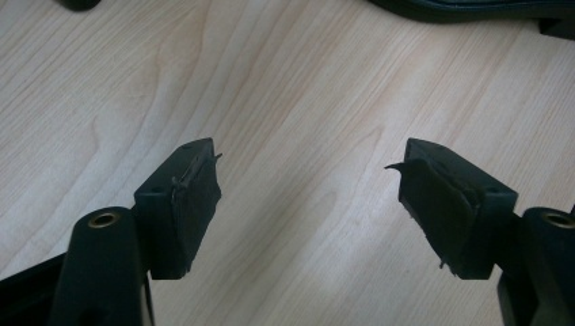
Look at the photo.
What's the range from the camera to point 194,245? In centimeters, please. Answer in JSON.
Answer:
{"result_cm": 8.4}
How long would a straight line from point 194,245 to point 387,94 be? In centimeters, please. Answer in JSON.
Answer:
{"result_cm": 14.5}
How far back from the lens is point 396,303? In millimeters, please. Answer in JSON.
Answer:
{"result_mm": 160}
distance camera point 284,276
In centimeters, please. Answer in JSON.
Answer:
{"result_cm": 15.7}
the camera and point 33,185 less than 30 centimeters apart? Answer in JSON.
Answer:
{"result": true}
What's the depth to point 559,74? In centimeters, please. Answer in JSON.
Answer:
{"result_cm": 19.3}
